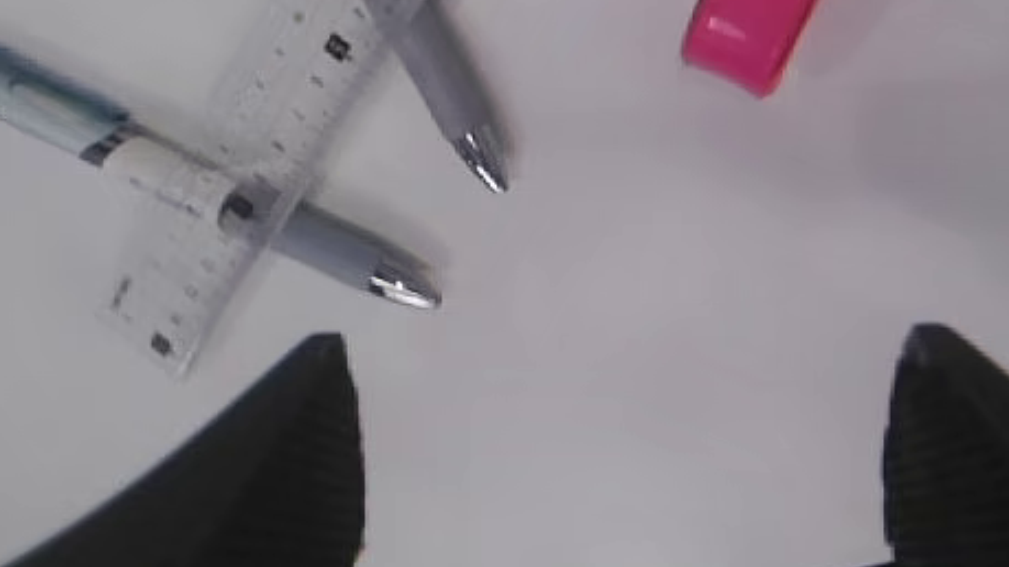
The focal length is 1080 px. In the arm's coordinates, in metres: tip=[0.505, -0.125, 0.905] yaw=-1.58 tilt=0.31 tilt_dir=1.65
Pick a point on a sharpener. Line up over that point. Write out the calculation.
Sharpener: at (759, 7)
Spot straight below the gripper: (748, 85)
Offset right in the image ≈ 0.002 m
Offset up in the image ≈ 0.015 m
Image right, in the arm's axes = (cos(yaw), sin(yaw)) = (cos(-1.58), sin(-1.58)) = (-0.009, -1.000)
Image up, in the arm's axes = (-sin(yaw), cos(yaw)) = (1.000, -0.009)
Move = offset right · image right + offset up · image up = 0.002 · (-0.009, -1.000) + 0.015 · (1.000, -0.009) = (0.015, -0.002) m
Goal = tip + move = (0.505, -0.125) + (0.015, -0.002) = (0.520, -0.127) m
Length of the move = √(0.015² + (-0.002)²) = 0.015 m
Lined up before the move (within 0.02 m)? 0.015 < 0.02, so yes
